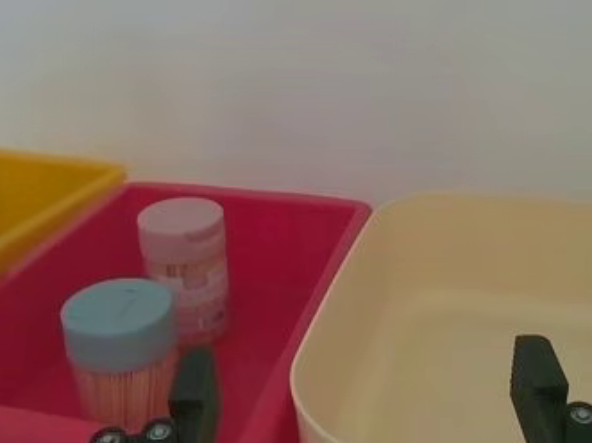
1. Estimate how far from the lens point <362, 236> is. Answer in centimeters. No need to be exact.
The camera is 40 cm from point <362, 236>.
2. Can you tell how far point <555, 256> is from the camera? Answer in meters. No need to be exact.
The depth is 0.45 m.
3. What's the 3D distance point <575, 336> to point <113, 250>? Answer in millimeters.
That's roughly 306 mm.
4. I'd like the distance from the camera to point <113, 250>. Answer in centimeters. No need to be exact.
48 cm, roughly.
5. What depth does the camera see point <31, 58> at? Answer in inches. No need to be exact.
About 24 in.
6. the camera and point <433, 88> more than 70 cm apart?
no
